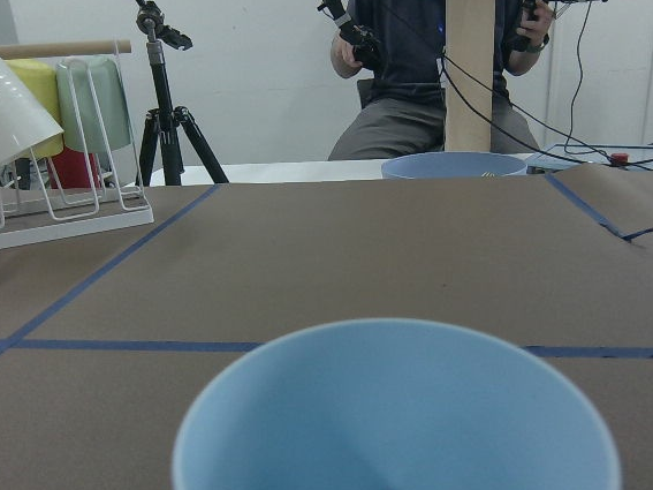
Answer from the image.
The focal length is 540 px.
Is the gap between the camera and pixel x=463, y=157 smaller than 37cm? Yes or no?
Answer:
No
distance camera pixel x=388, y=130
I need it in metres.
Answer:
1.431m
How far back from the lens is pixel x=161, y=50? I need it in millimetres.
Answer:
814mm
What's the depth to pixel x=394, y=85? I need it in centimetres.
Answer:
156.1cm
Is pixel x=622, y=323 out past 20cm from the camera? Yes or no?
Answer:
Yes
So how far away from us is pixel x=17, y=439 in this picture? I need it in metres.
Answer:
0.234m
